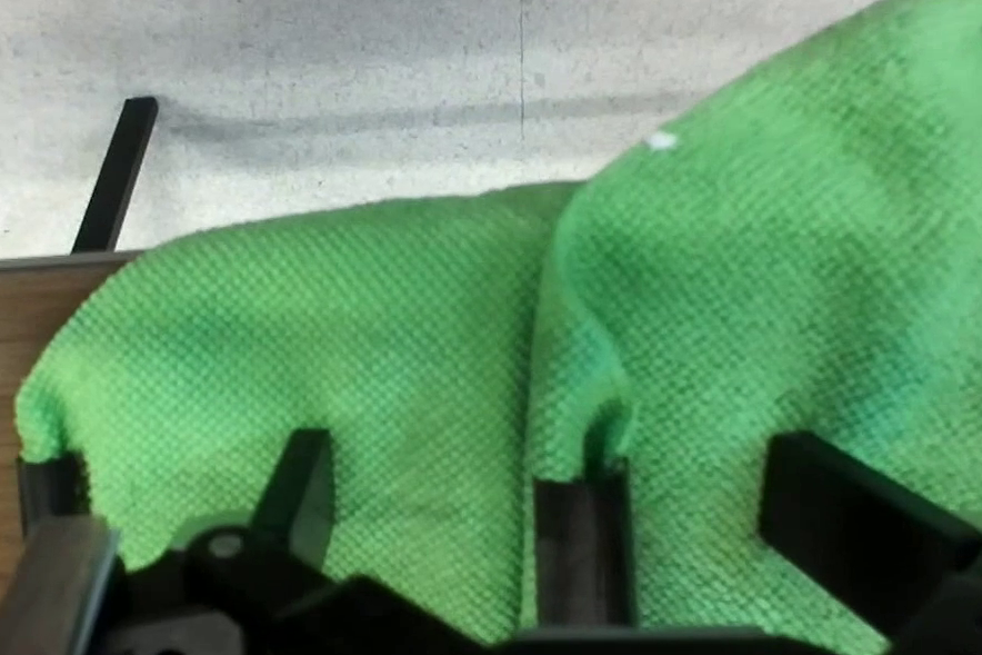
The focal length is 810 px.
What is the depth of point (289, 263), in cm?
15.2
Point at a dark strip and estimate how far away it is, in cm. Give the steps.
Position in the image: (583, 549)
Opposite edges: (534, 552), (629, 547)
Size in pixels = √((629 - 534)² + (552 - 547)²) = 95 px
Physical size ≈ 1.7 cm
Distance from the camera = focal length · physical size / size in pixels = 810 · 1.7 / 95 = 14.5 cm
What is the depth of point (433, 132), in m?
0.853
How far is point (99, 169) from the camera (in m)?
0.905
